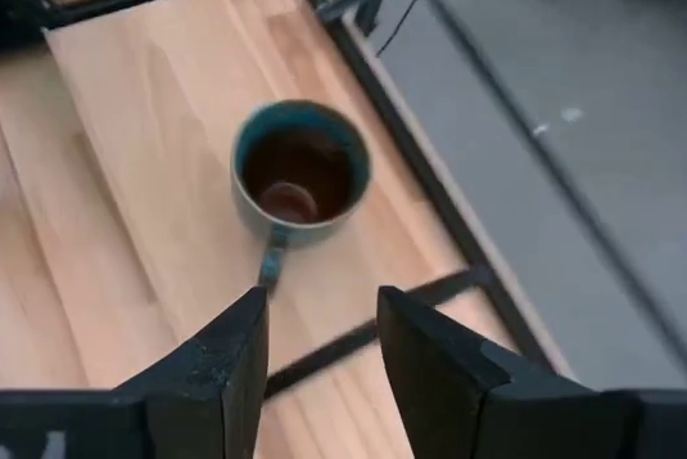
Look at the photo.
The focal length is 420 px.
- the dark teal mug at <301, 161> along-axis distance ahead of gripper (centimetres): 27.7
